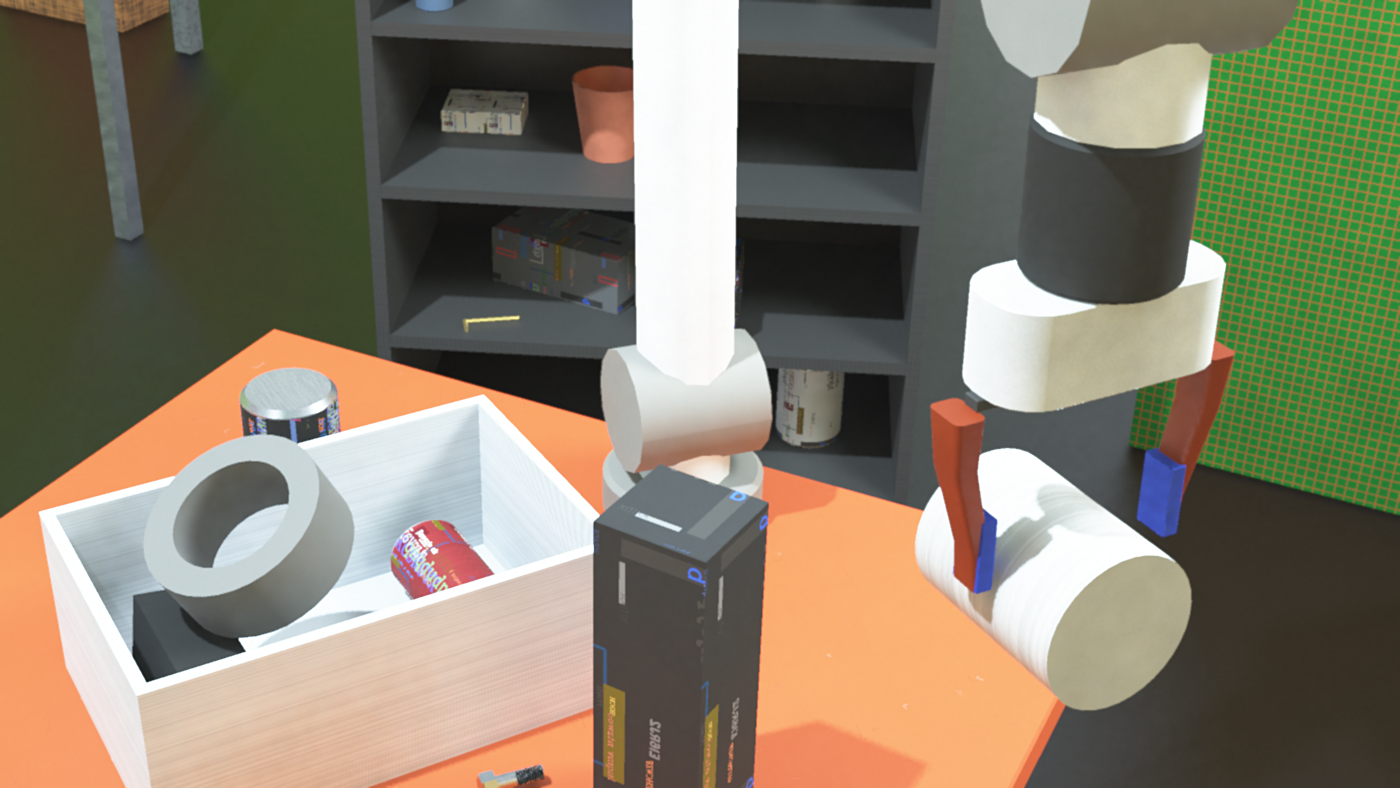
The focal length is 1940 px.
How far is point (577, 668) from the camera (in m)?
1.21
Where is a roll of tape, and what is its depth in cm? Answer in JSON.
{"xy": [224, 505], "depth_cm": 119.4}
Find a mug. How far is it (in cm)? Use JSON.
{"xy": [1063, 584], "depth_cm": 84.6}
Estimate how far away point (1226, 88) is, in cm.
241.6
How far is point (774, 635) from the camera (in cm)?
130.1
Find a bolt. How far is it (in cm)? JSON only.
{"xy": [510, 777], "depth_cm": 115.6}
